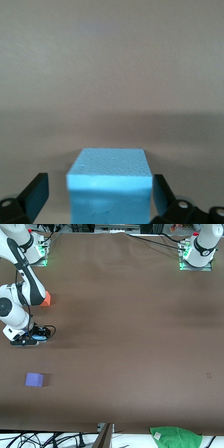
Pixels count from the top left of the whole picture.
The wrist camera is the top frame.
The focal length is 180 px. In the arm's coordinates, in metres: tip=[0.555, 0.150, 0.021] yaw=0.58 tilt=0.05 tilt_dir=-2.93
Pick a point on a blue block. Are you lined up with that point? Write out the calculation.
Blue block: at (109, 184)
Going straight down, the gripper lands at: (102, 178)
Gap right in the image ~ 0.009 m
Gap up in the image ~ 0.011 m (measured in the arm's xy plane; from this camera angle, the point appears below the landing spot)
Image right, in the arm's axes = (cos(yaw), sin(yaw)) = (cos(0.58), sin(0.58)) = (0.836, 0.548)
Image up, in the arm's axes = (-sin(yaw), cos(yaw)) = (-0.548, 0.836)
Move = gap right * image right + gap up * image up = 0.009 * (0.836, 0.548) + 0.011 * (-0.548, 0.836) = (0.001, 0.014) m
Target = tip + move = (0.555, 0.150) + (0.001, 0.014) = (0.556, 0.164) m
Distance to move = sqrt(0.001**2 + 0.014**2) = 0.014 m
Lined up (within 0.02 m)? 0.014 < 0.02, so yes
